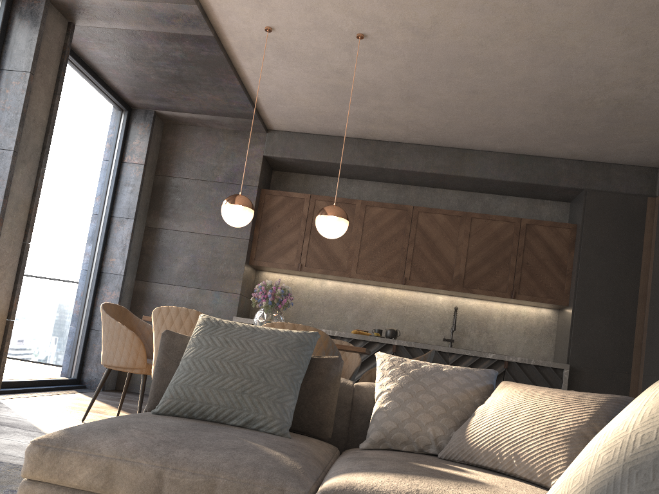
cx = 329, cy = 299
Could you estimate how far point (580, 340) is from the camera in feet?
18.4

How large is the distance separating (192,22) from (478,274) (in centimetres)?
359

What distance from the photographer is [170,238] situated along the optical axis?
624 cm

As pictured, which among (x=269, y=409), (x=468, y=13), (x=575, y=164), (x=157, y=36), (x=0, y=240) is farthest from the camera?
(x=575, y=164)

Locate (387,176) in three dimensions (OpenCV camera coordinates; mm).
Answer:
(641, -1365, 6327)

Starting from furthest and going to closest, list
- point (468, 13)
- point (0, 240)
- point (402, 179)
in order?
1. point (402, 179)
2. point (0, 240)
3. point (468, 13)

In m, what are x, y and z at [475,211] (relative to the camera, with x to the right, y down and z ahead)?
(1.64, -0.99, 6.38)

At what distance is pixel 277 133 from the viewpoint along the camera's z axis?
6242 mm

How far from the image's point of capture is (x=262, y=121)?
6.04 metres

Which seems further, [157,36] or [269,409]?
[157,36]

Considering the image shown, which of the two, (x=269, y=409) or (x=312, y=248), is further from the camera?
(x=312, y=248)

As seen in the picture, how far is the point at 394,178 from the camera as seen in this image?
635cm

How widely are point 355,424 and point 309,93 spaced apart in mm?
3798

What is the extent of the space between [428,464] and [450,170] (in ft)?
15.2

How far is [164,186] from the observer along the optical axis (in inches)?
249

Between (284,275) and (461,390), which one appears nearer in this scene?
(461,390)

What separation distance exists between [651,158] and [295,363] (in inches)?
196

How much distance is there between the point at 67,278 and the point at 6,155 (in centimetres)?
160

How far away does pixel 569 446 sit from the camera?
1.75m

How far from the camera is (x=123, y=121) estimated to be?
19.8ft

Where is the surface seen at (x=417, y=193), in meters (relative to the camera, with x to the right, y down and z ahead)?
(1.00, -1.20, 6.48)

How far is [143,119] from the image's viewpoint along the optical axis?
608cm

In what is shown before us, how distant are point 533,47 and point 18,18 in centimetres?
376
